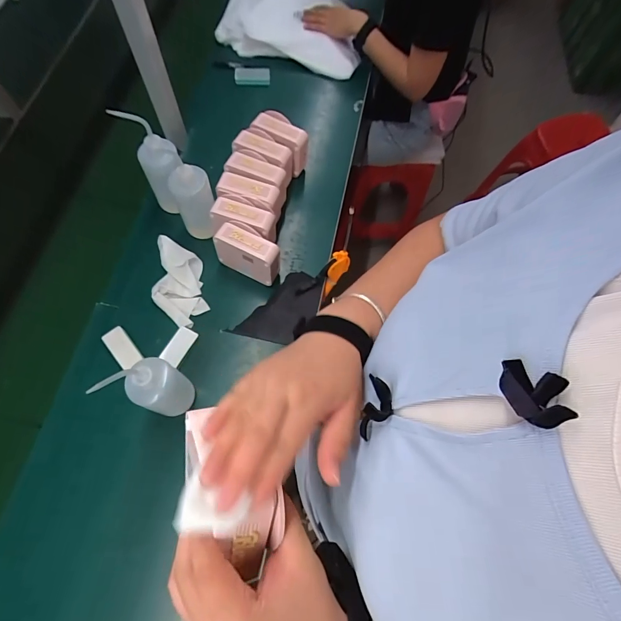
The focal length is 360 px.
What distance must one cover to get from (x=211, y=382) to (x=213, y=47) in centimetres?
91.0

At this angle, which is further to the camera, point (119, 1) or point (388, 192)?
point (388, 192)

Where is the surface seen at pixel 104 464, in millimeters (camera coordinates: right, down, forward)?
(-371, 279, 600)

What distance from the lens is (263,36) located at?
96.2cm

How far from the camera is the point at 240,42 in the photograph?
0.99m

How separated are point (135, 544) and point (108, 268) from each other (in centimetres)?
63.0

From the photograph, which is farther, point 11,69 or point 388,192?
point 388,192

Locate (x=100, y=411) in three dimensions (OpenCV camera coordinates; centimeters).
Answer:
(-38.1, 18.6, 61.1)

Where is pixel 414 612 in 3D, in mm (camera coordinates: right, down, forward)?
(61, 179, 202)

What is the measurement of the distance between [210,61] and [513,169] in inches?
48.50

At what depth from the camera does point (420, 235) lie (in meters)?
0.42

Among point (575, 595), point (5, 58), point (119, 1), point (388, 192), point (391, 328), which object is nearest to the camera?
point (575, 595)

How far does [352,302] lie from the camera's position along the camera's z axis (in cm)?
35.1

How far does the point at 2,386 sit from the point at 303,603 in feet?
2.36

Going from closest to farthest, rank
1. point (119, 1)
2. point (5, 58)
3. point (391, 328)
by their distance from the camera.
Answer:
point (391, 328)
point (119, 1)
point (5, 58)

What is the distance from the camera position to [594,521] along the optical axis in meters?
0.17

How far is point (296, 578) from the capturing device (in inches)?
8.99

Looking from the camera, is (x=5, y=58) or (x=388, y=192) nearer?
(x=5, y=58)

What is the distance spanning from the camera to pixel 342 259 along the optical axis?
73.4 cm

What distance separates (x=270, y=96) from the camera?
0.99 m

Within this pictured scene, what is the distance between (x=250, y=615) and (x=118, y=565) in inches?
19.98

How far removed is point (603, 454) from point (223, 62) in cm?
116.3

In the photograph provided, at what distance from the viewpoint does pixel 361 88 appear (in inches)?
37.39
